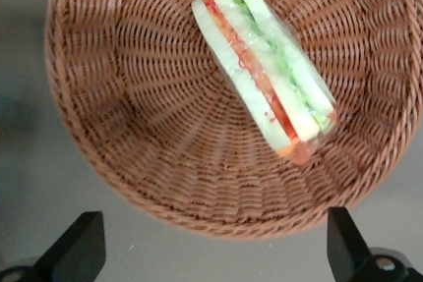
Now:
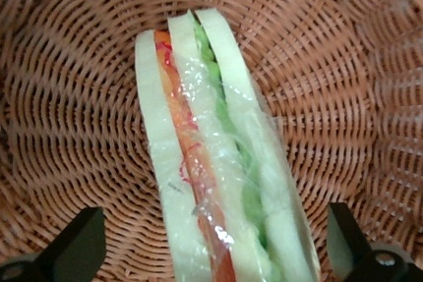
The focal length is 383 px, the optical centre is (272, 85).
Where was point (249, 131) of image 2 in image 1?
[272, 32]
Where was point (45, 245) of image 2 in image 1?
[170, 158]
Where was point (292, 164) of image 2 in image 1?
[314, 62]
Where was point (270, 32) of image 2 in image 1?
out of view
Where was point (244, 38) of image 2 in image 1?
out of view
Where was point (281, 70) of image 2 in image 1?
[289, 0]
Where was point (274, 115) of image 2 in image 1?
[293, 32]
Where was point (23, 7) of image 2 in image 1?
[117, 7]
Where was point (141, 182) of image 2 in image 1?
[218, 101]
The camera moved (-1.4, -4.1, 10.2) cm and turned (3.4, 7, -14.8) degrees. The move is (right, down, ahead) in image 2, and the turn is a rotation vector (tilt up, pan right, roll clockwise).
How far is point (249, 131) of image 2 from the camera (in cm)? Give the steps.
Match in image 1: (272, 32)
Lens distortion: small
With the camera's turn undone = (272, 32) rotated by (-3.4, -7, 14.8) degrees = (236, 50)
Shift in y = 50 - 131 = -81 px
Pixels from centre = 50 - 85 = -35 px
Depth = (focal length * move down - pixels from centre * move ahead) / shift = (383 * (-4.1) - (-35) * 10.2) / (-81) = (-1570.3 - (-357)) / (-81) = -1213.3 / (-81) = 15.0 cm
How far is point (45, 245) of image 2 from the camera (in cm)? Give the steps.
Match in image 1: (170, 158)
Lens distortion: small
With the camera's turn undone = (170, 158) rotated by (-3.4, -7, 14.8) degrees = (97, 149)
Shift in y = 149 - 245 = -96 px
Pixels from centre = 149 - 85 = 64 px
Depth = (focal length * move down - pixels from centre * move ahead) / shift = (383 * (-4.1) - 64 * 10.2) / (-96) = (-1570.3 - 652.8) / (-96) = -2223.1 / (-96) = 23.2 cm
